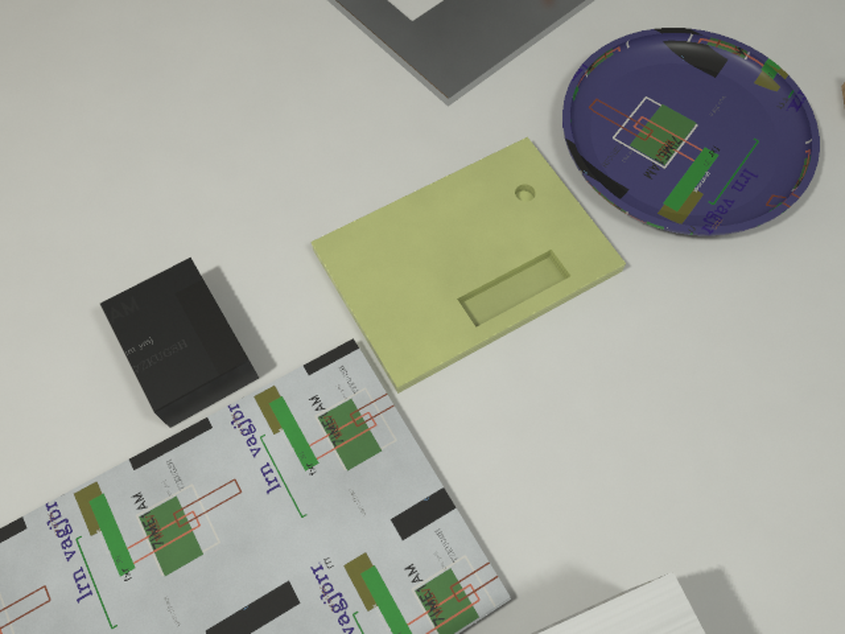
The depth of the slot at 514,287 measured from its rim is 1 cm.
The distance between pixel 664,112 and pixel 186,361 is 34 cm.
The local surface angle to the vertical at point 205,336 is 90 degrees.
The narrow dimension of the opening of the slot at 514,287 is 2 cm.
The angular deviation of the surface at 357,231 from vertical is 90 degrees.
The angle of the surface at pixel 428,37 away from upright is 90 degrees.
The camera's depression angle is 66 degrees.
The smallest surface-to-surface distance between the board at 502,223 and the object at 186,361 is 6 cm.
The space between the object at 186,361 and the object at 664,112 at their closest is 23 cm.
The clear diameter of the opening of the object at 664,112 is 15 cm.
